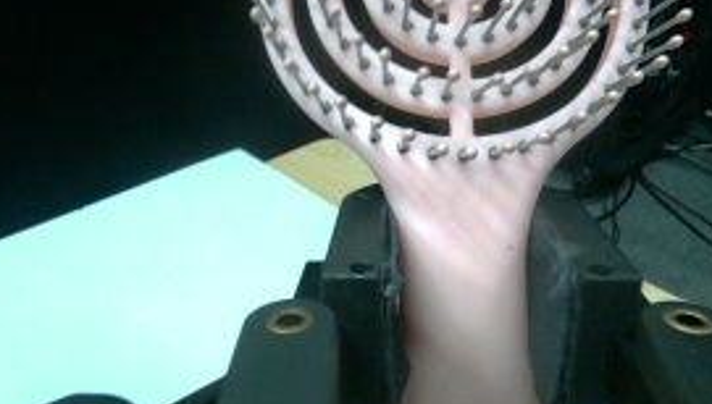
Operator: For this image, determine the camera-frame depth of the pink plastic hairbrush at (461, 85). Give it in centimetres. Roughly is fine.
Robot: roughly 9 cm
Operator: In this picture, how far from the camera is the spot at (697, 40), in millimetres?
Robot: roughly 1584 mm
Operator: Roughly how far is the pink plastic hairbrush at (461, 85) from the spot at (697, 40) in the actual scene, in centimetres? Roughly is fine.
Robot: roughly 184 cm
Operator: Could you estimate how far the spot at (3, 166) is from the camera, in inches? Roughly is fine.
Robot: roughly 20 in
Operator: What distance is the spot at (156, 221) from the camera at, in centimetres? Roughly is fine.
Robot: roughly 38 cm
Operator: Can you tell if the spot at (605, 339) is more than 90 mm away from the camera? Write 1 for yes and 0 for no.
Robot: 0
